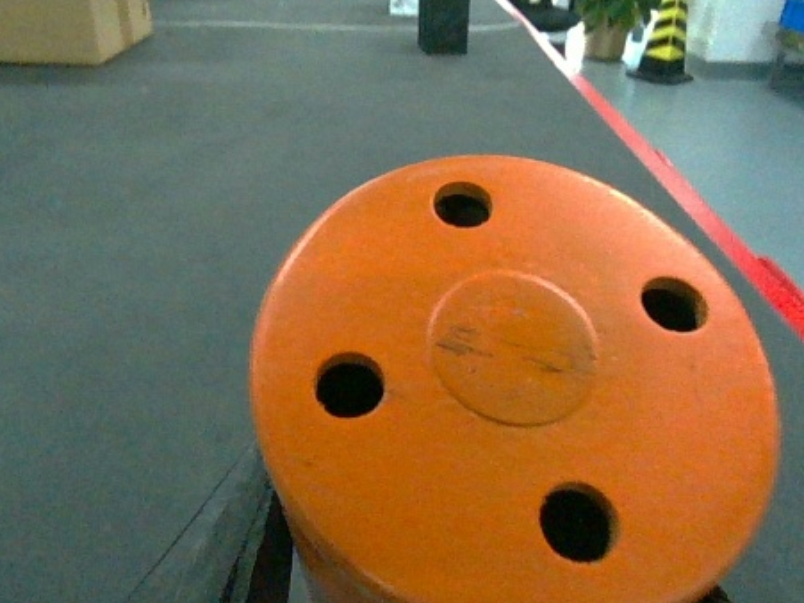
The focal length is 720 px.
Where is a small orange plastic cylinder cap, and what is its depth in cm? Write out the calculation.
Location: (516, 416)
Opposite edges: (274, 484), (750, 327)
Size in the image = sqrt((750 - 274)**2 + (484 - 327)**2) = 501 px
Real size ~ 4.7 cm
Distance = focal length * real size / size in the image = 720 * 4.7 / 501 = 6.8 cm
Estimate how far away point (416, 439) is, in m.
0.064
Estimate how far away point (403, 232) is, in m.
0.069
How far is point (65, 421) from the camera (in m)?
0.430
